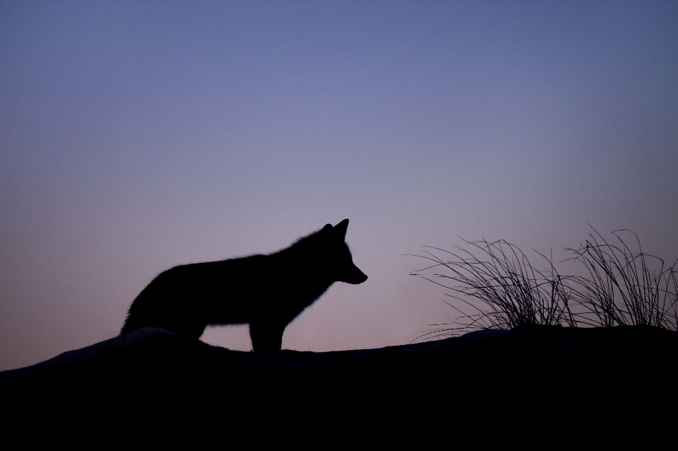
Q1. What depth does the camera see point (x=224, y=278) at? Answer in a sentence.
A1. Looking through the camera, point (x=224, y=278) is about 187.5cm away.

Q2. Tell me the distance from the viewpoint to the silhouetted animal @ (x=248, y=289). Answer in a sentence.
A2. The silhouetted animal @ (x=248, y=289) appears at a camera distance of 189.9cm.

Q3. What is the depth value of point (x=85, y=385)? Answer in a sentence.
A3. Point (x=85, y=385) sits 81.2cm from the camera.

